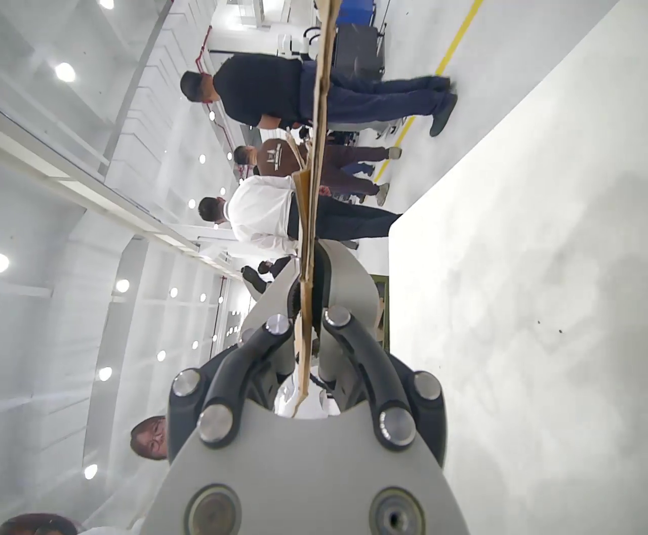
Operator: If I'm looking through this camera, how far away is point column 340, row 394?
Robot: 0.09 meters
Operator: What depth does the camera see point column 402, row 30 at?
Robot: 2.51 meters
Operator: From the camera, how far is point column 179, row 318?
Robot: 5.54 meters
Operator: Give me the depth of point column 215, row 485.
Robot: 0.05 meters
